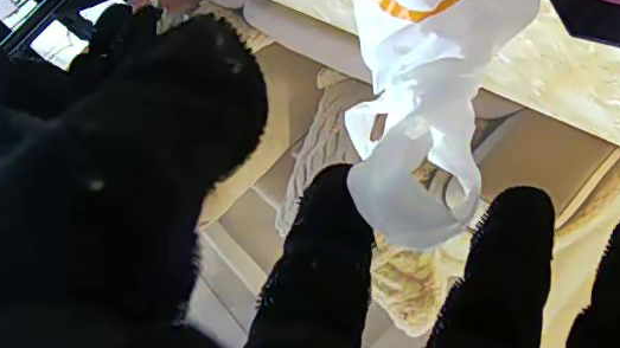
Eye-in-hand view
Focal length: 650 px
1. I'm trying to figure out how much farther back pixel (242, 256) is than pixel (491, 304). Any idea, in cm?
47.3 centimeters.
2. Please report the distance between the lens and pixel (583, 81). In cm, please.
39.1 centimeters.
3. How far off is pixel (307, 38) from whoever took this picture, in cm?
73.3 centimeters.
4. Work out whether pixel (549, 24) or pixel (606, 206) is the more distant one.
Pixel (606, 206).
5. Say the depth of pixel (608, 115). In cm, please.
40.4 centimeters.
